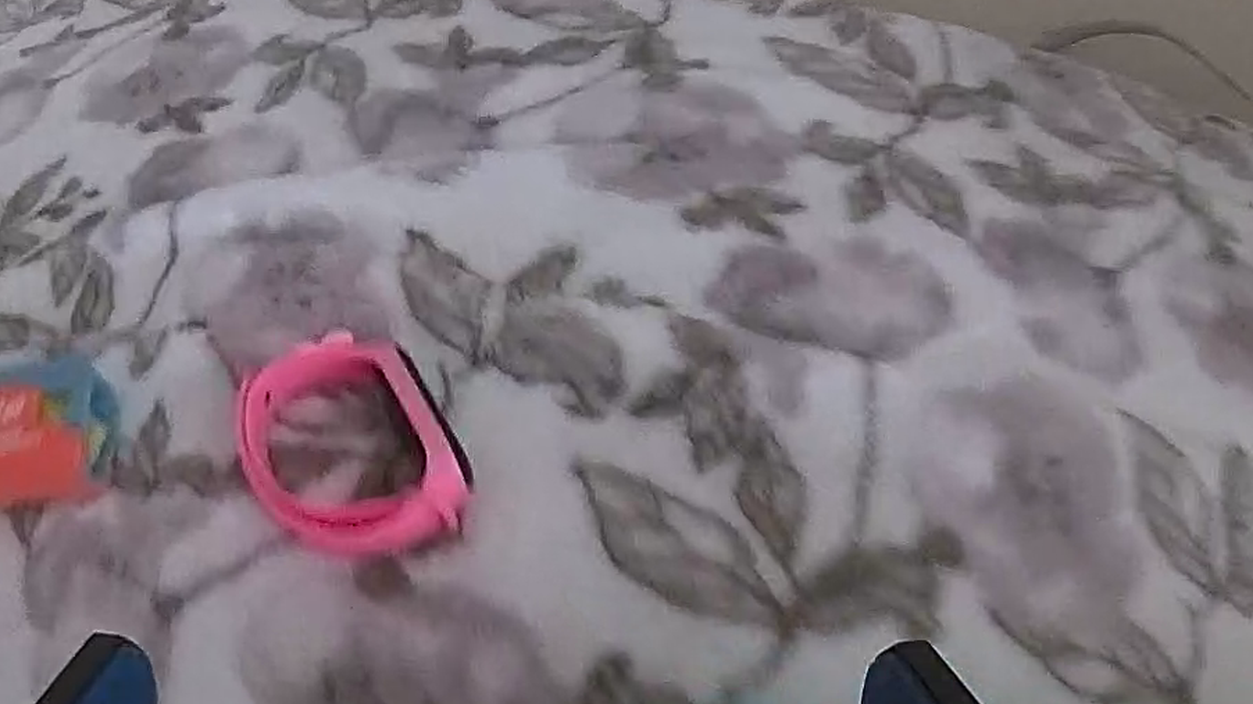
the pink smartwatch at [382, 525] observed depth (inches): 7.5
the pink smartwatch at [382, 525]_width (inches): 1.9
